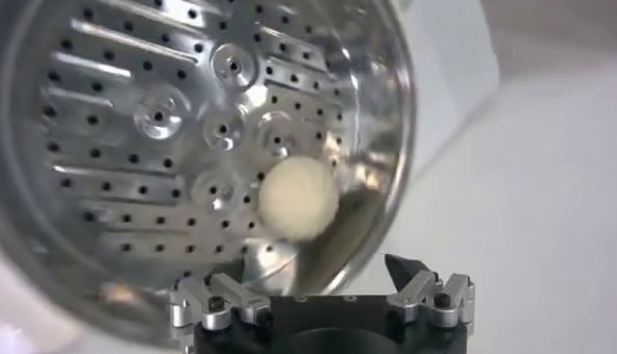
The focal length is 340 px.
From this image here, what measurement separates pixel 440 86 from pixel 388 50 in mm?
388

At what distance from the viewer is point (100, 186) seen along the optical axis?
0.795 ft

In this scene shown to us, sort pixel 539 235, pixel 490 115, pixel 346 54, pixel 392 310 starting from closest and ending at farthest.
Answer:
pixel 392 310
pixel 346 54
pixel 539 235
pixel 490 115

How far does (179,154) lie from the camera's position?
0.881ft

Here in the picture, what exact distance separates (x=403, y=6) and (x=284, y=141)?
384 mm

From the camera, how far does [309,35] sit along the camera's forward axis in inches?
12.41

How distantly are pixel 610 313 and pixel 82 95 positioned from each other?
1.674 ft

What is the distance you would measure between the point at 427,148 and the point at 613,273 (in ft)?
1.08

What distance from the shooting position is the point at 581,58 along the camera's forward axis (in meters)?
0.66

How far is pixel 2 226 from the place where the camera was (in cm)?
17.2

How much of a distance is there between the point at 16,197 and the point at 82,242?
0.05 metres

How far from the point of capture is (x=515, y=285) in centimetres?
40.9

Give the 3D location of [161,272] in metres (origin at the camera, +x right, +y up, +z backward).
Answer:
(-0.119, -0.077, -0.271)

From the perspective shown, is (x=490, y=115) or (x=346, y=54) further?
(x=490, y=115)

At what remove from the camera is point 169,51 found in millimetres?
254

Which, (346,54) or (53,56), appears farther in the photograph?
(346,54)

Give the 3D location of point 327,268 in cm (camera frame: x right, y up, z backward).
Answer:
(1.6, -7.8, -29.3)

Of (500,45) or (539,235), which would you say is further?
(500,45)

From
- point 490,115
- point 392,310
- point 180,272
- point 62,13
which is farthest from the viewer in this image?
point 490,115

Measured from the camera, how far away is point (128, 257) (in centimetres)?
25.7

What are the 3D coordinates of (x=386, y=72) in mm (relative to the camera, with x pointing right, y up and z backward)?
(68, 91, -304)

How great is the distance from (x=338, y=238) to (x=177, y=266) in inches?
5.51

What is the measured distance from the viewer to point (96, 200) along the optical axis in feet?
0.79
